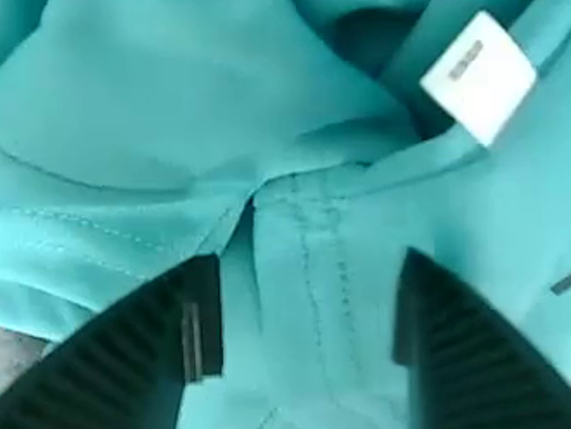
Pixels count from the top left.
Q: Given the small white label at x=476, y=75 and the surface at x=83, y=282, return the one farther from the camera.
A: the surface at x=83, y=282
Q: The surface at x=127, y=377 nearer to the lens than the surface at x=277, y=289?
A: yes
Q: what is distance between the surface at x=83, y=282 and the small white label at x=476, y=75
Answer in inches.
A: 3.3 inches
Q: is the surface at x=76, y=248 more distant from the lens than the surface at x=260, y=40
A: yes
